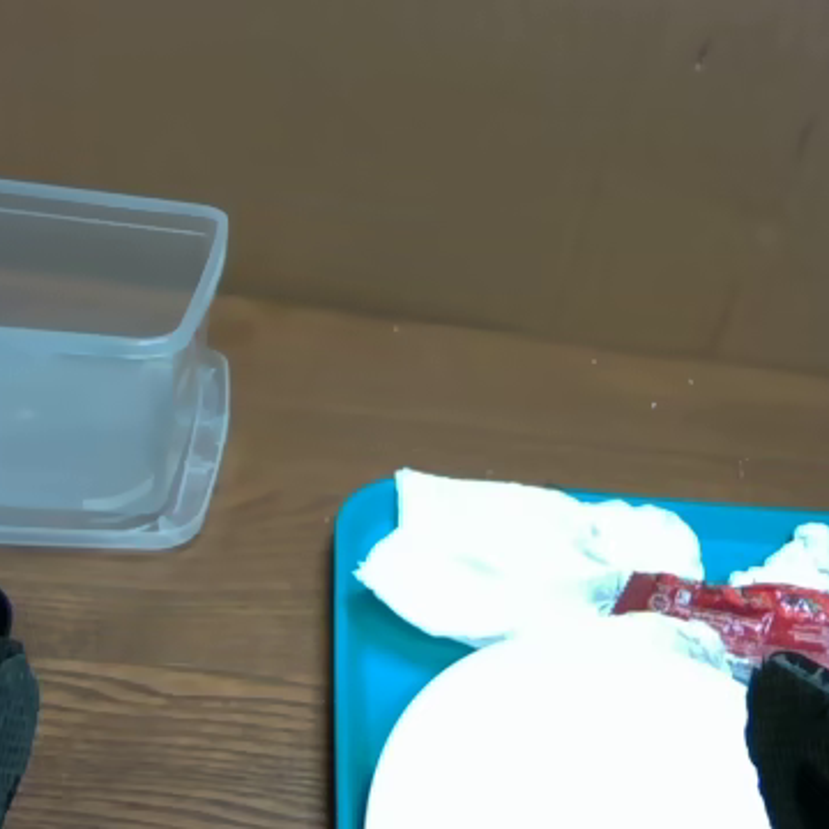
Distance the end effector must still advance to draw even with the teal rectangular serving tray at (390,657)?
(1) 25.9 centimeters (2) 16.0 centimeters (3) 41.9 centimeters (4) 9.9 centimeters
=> 2
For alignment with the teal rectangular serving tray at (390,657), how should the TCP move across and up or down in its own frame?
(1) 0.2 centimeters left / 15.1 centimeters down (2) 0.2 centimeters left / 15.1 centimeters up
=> 1
